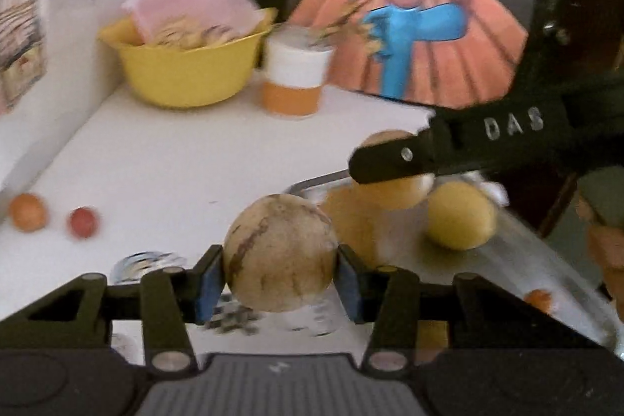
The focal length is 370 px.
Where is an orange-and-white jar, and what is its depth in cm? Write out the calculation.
Location: (295, 78)
Endpoints: (282, 115), (304, 27)
Size in pixels = sqrt((304 - 282)**2 + (115 - 27)**2) = 91 px
True size ~ 11.5 cm
Distance = focal length * true size / size in pixels = 370 * 11.5 / 91 = 46.8 cm
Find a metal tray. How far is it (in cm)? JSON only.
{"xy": [584, 297], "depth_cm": 22.9}
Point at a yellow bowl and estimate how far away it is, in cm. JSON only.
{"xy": [182, 67], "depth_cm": 38.1}
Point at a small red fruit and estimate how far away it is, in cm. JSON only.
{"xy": [83, 222], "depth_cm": 24.7}
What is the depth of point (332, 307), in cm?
23.9
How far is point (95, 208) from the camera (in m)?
0.285
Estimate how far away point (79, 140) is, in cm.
36.5
